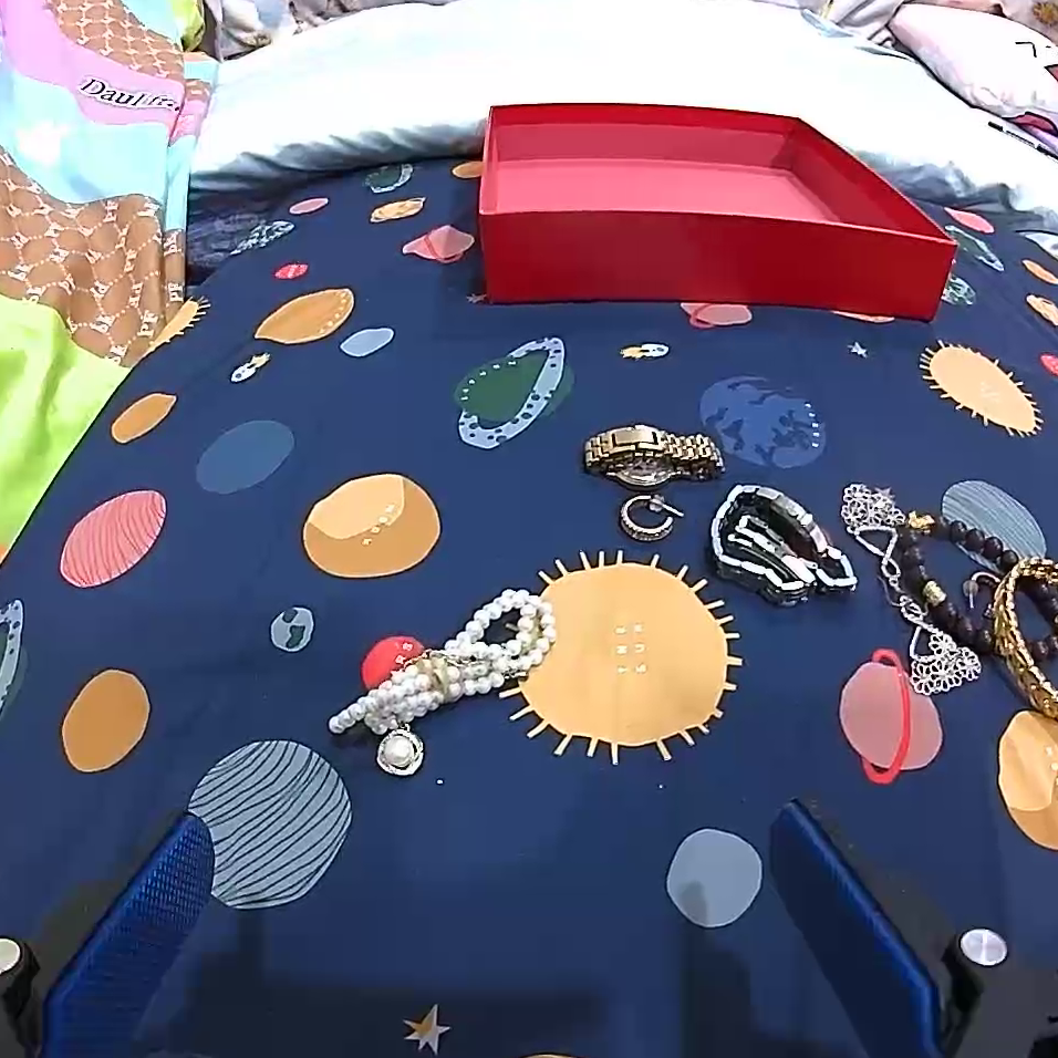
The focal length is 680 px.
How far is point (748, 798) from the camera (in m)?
0.162
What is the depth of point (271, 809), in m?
0.170
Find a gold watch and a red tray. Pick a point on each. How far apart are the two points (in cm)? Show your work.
Gold watch: at (641, 456), depth ≈ 22.3 cm
Red tray: at (592, 211), depth ≈ 26.0 cm
Gap across the image ≈ 12.2 cm
Depth gap = 26.0 - 22.3 = 3.7 cm
Distance = √(gap across the image² + depth gap²) = √(12.2² + 3.7²) = 12.7 cm
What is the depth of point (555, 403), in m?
0.256
